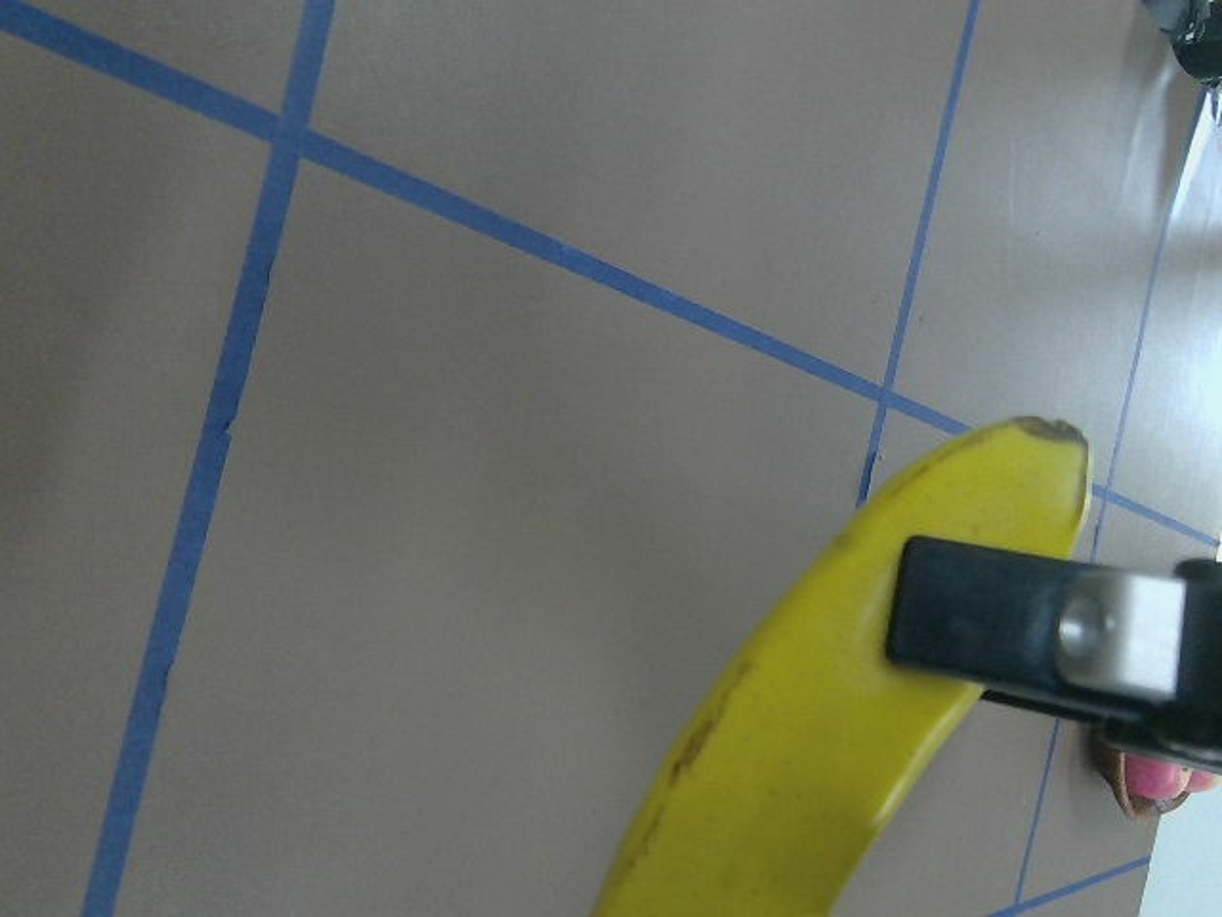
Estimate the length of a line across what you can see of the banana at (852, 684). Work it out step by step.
Actual size ~ 3.5 cm
Edges: (763, 622), (940, 746)
Size in pixels = sqrt((940 - 763)**2 + (746 - 622)**2) = 216 px
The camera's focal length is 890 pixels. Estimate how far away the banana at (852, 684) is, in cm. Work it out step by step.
Distance from the camera = focal length * actual size / size in pixels = 890 * 3.5 / 216 = 14.4 cm
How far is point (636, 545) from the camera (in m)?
0.443
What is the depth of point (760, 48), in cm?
45.0
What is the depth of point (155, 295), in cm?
28.6
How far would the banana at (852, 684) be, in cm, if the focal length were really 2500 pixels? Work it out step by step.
Distance from the camera = focal length * actual size / size in pixels = 2500 * 3.5 / 216 = 40.5 cm
